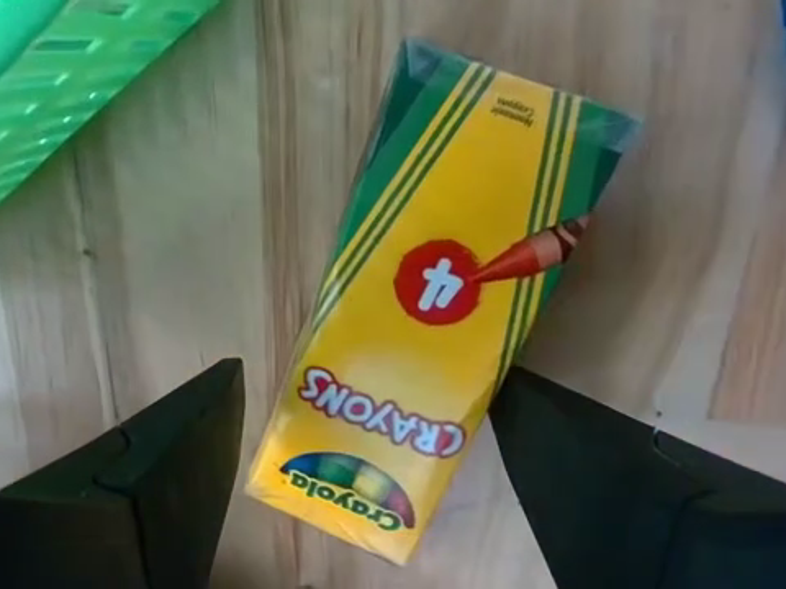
(1) how wide would u say the yellow crayon pack at <495, 156> is
I need it in inches.
Solution: 1.3 inches
(2) how big is the yellow crayon pack at <495, 156> lengthwise
I need it in inches.
Solution: 3.3 inches
(3) In this picture, how far from the camera is the yellow crayon pack at <495, 156>? I need it in inches.
Solution: 3.2 inches
